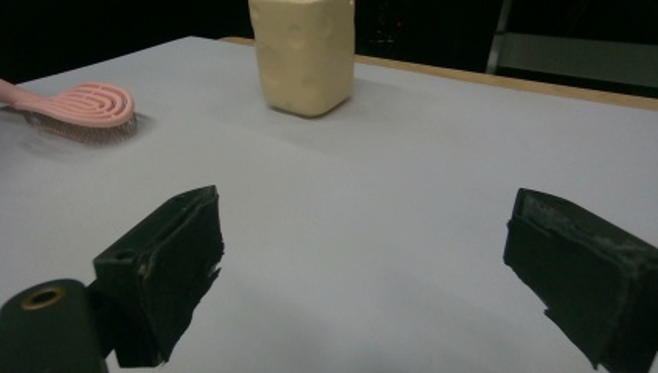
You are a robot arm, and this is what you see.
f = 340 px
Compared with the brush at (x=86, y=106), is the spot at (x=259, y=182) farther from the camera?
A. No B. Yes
A
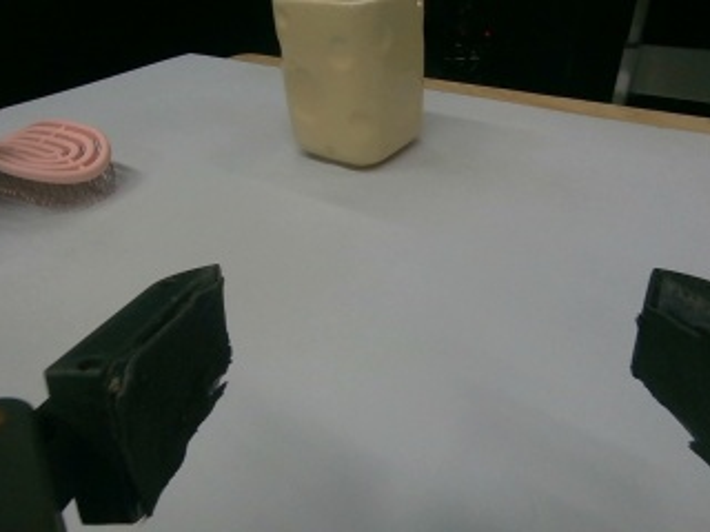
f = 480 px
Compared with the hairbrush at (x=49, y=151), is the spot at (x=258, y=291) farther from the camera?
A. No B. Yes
A
